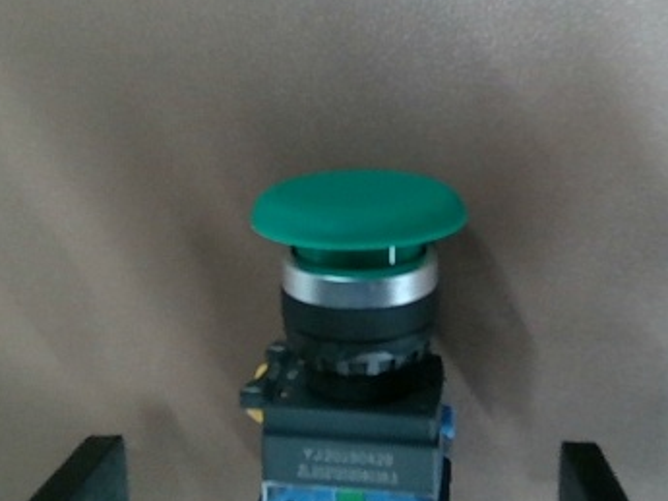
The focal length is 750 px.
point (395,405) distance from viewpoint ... 5.3 inches
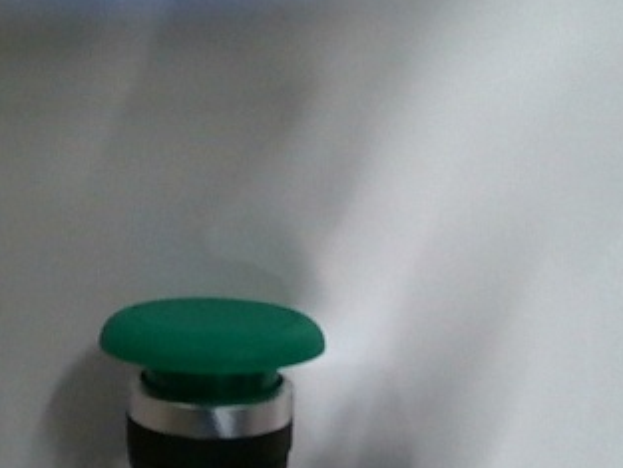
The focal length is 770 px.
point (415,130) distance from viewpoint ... 6.4 inches
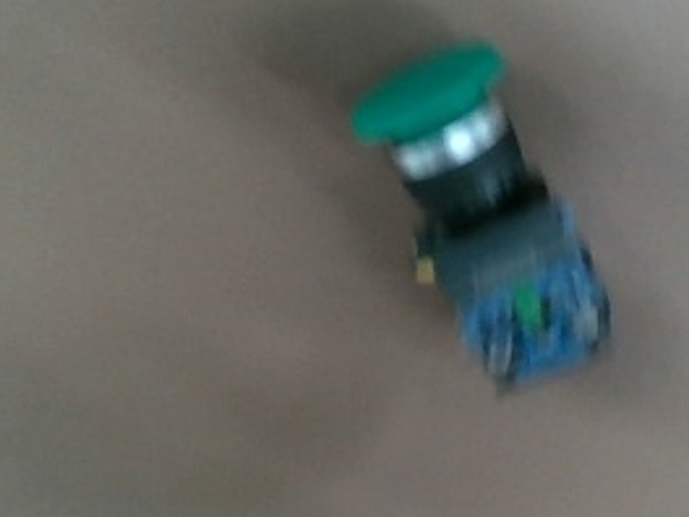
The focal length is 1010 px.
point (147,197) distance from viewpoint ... 10.6 inches
